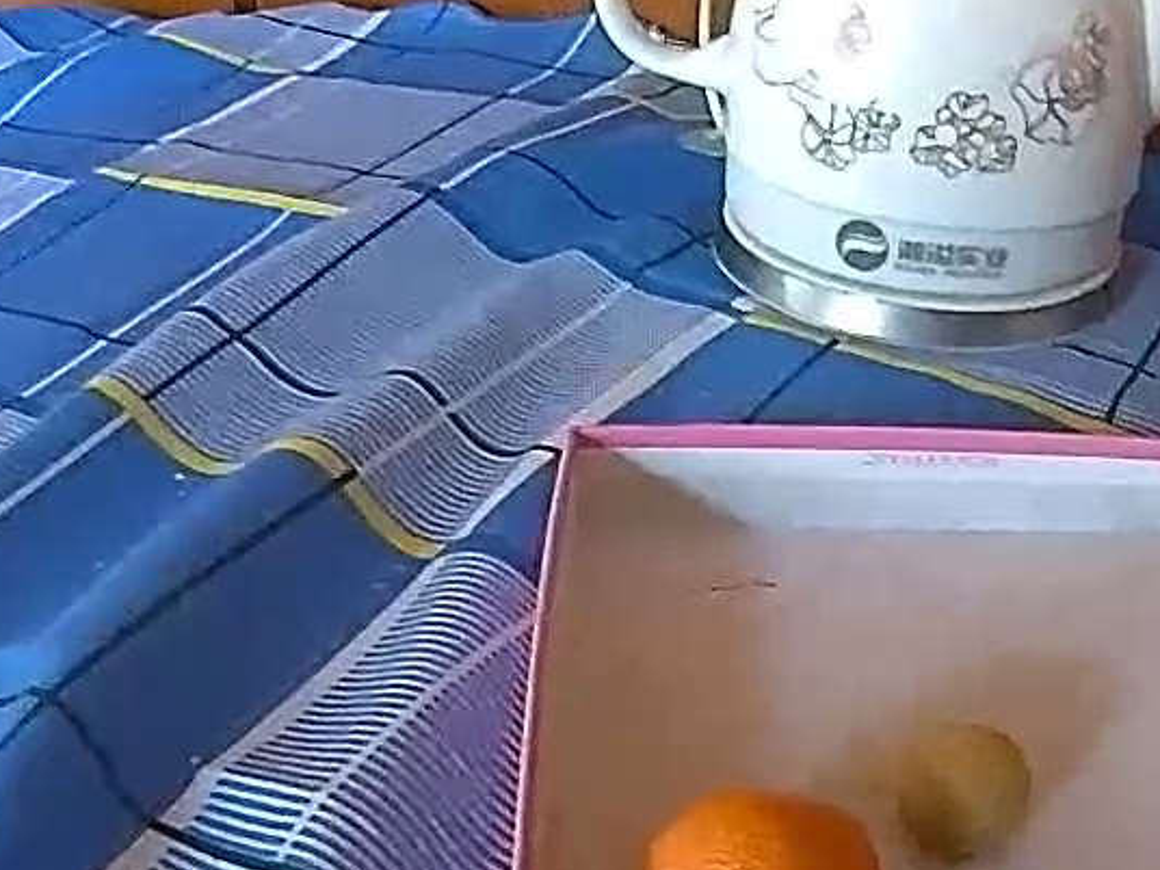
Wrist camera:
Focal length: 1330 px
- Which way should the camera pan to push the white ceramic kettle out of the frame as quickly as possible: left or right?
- left
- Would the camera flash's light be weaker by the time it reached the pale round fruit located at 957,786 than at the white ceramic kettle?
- no
